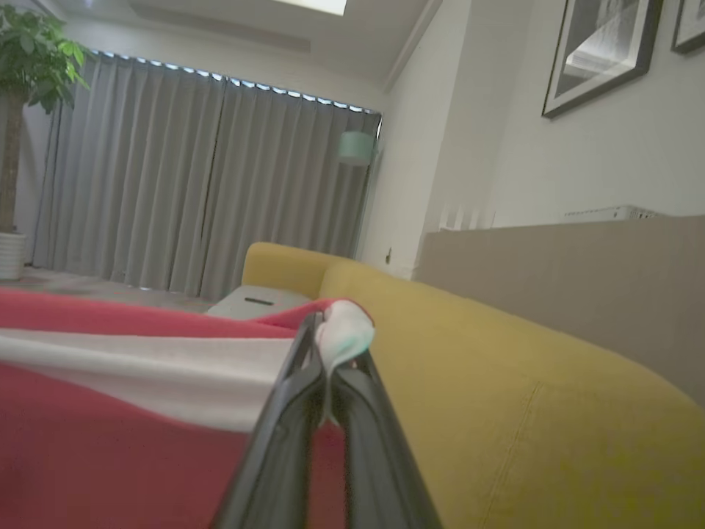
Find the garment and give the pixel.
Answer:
[39,382]

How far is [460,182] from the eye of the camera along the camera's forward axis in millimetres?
1697

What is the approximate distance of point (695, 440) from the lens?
0.377m

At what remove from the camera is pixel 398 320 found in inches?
31.15

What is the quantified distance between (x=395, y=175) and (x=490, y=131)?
83.2 cm

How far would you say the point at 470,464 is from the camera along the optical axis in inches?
15.21

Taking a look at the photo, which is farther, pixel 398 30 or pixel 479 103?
pixel 398 30

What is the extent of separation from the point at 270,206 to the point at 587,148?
278.1 centimetres

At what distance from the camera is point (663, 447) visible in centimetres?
36.5

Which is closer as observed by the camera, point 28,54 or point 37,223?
point 28,54

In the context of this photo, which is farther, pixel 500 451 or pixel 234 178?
pixel 234 178

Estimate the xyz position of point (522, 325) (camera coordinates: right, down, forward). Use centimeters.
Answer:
(26.1, 9.4, 56.9)

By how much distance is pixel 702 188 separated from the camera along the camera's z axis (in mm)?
794

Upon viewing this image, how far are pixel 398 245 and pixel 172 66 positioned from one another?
9.334 feet

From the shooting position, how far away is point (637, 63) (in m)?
1.005

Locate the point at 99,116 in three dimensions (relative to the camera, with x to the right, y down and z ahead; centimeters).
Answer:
(-232.8, -137.0, 324.3)

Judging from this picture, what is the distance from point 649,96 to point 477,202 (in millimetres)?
759

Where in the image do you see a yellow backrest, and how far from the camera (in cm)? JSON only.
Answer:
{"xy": [515, 397], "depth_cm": 38.7}

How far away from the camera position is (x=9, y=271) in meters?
2.519
